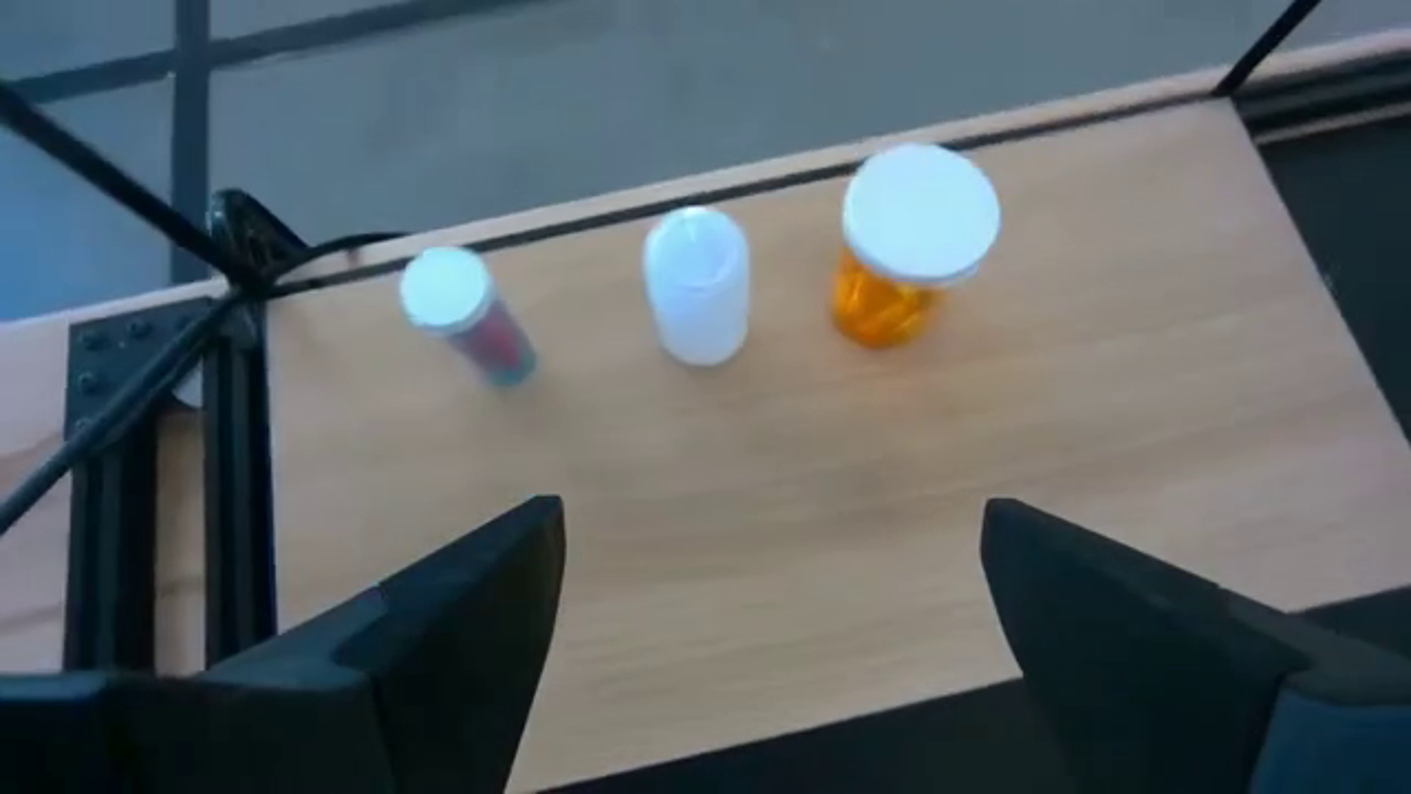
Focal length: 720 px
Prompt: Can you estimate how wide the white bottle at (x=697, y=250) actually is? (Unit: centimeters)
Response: 3.1 cm

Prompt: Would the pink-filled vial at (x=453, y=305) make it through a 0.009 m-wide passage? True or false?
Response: False

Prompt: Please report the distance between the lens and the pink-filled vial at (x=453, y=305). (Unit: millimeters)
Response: 209 mm

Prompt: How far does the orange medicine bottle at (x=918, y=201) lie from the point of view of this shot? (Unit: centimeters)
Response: 20.9 cm

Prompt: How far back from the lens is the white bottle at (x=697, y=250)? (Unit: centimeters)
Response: 21.3 cm

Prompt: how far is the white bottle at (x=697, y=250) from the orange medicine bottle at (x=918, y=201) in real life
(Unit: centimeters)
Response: 6.6 cm

